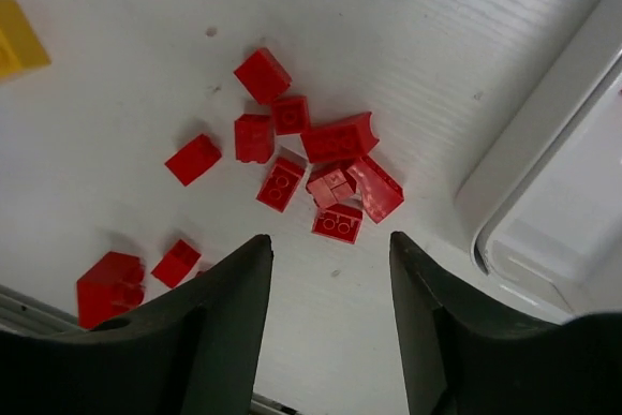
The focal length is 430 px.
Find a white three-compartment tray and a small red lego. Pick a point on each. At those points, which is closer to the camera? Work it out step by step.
White three-compartment tray: at (573, 219), depth ≈ 21.3 cm
Small red lego: at (265, 79), depth ≈ 19.1 cm
Compare the depths: 19.1 < 21.3
Answer: small red lego
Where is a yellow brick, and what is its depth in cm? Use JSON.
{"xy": [23, 53], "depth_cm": 19.5}
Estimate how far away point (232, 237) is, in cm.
24.1
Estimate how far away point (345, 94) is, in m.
0.205
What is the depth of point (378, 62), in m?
0.199
